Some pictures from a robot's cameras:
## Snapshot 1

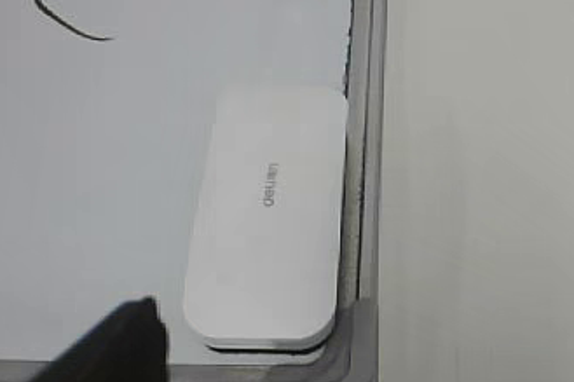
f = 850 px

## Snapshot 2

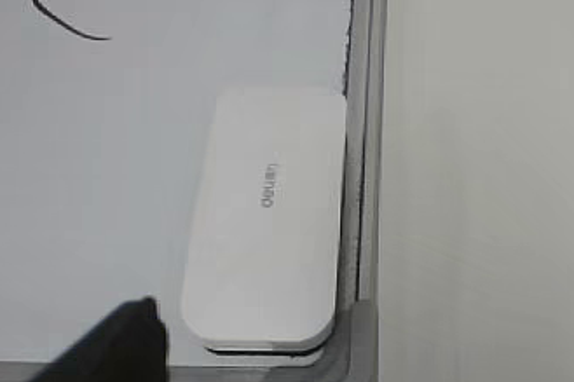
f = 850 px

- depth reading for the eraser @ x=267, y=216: 0.354m.
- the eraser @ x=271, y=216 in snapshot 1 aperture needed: 0.062m.
